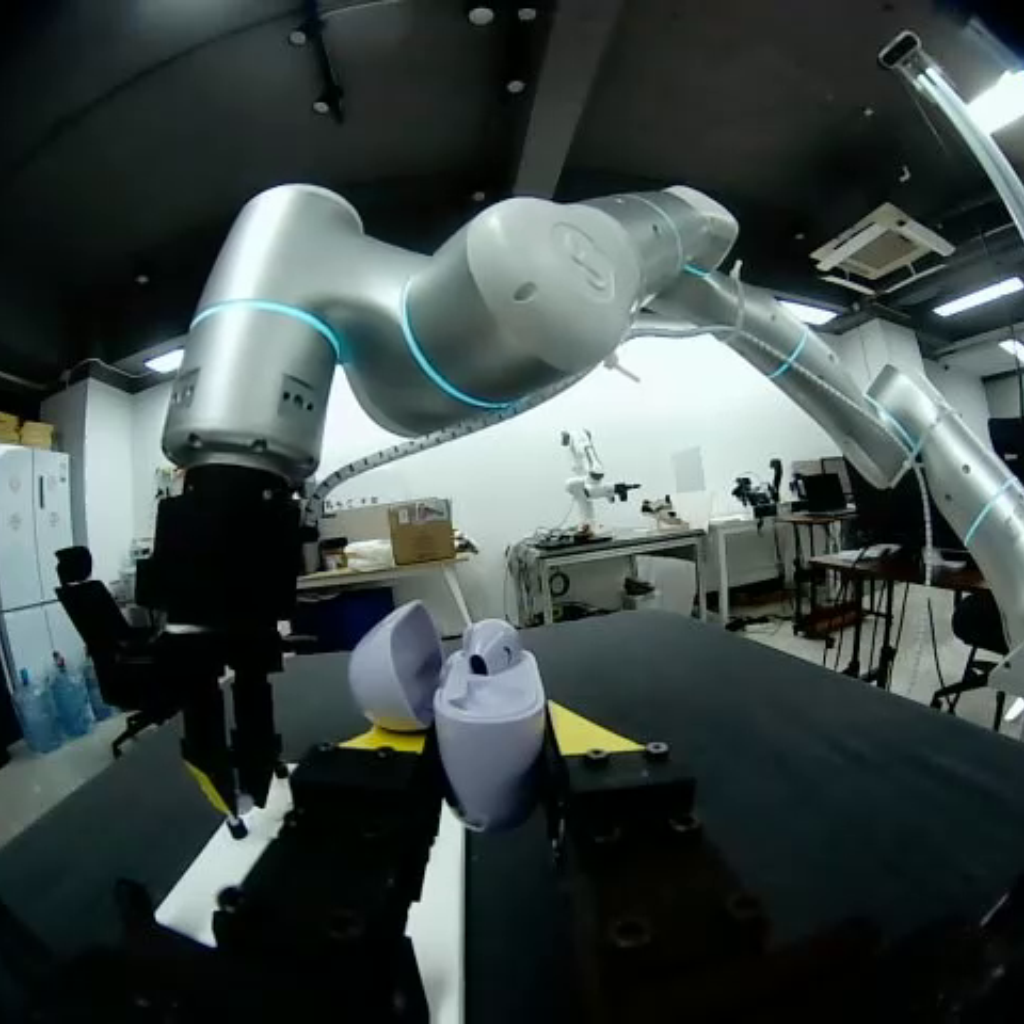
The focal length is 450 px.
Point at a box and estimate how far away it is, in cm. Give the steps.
Position in the image: (421, 523)
Edges: (391, 535), (451, 527)
Span in the image = sqrt((451 - 391)^2 + (535 - 527)^2) = 61 px
Real span: about 33.1 cm
Depth = focal length * real span / span in the image = 450 * 33.1 / 61 = 244.2 cm
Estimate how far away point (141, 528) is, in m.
2.89
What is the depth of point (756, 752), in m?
0.25
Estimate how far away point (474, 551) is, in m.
2.78
